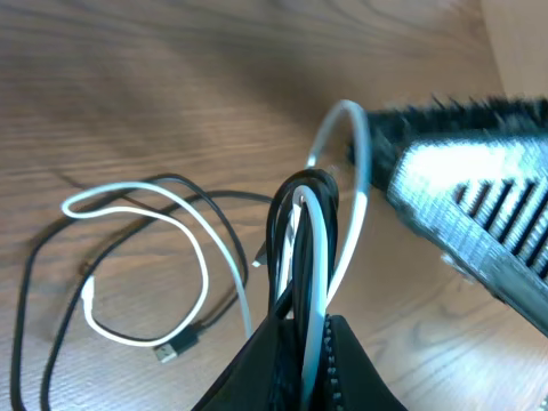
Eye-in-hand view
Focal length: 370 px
Of the surface at (441,73) and the surface at (16,163), the one in front from the camera's view is the surface at (16,163).
Of the surface at (202,196) and the surface at (396,184), the one in front from the camera's view is the surface at (396,184).
The direct distance between the surface at (202,196) and the surface at (174,359) works out to 14.2cm.
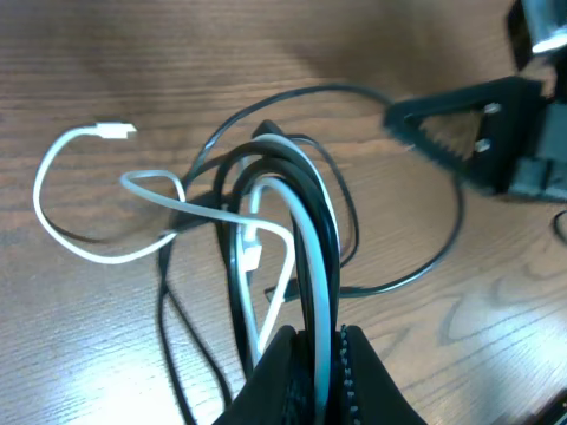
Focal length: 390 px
Of the surface at (100,378) and the surface at (432,168), the one in front from the camera's view is the surface at (100,378).
Of the surface at (77,363) and the surface at (470,201), the one in front from the camera's view is the surface at (77,363).
The direct distance between the surface at (538,58) and the surface at (88,351) works out to 35.0cm.
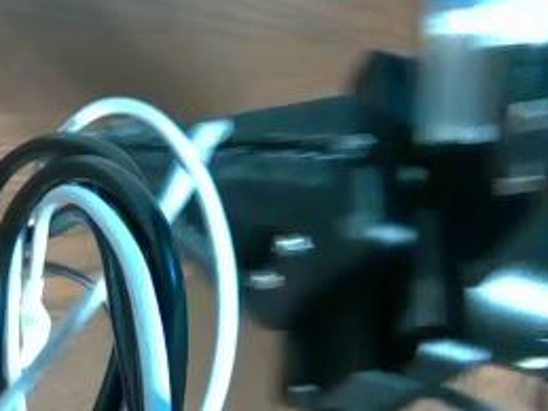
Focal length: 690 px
Of the surface at (204,170) and the surface at (187,5), the one in front from the camera's view is the surface at (204,170).
Of the surface at (333,174) and the surface at (240,352), the one in front from the camera's view is the surface at (333,174).
The direct distance between the surface at (333,174) and the surface at (204,170) works out to 3.4cm.
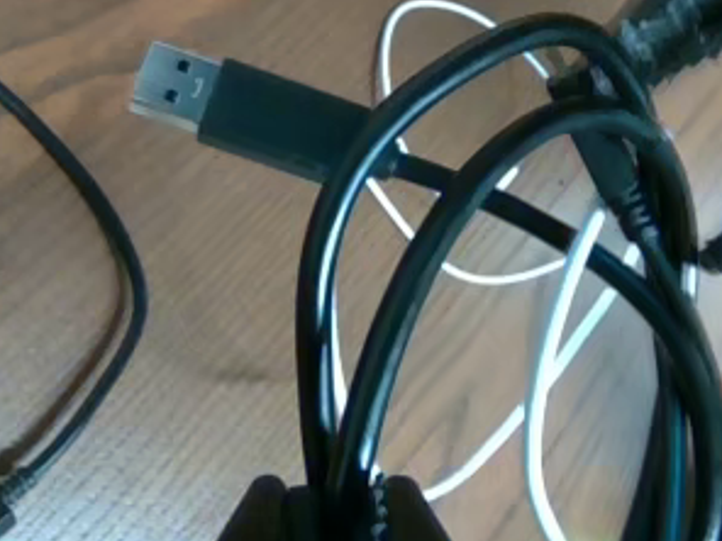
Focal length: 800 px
Of the surface at (257,427) and the surface at (210,113), the one in front from the camera's view is the surface at (210,113).
Of the surface at (47,140) and the surface at (196,271), the one in front from the camera's view is the surface at (47,140).
The direct distance between the surface at (210,113) and the surface at (137,52) works out to 13.5cm.
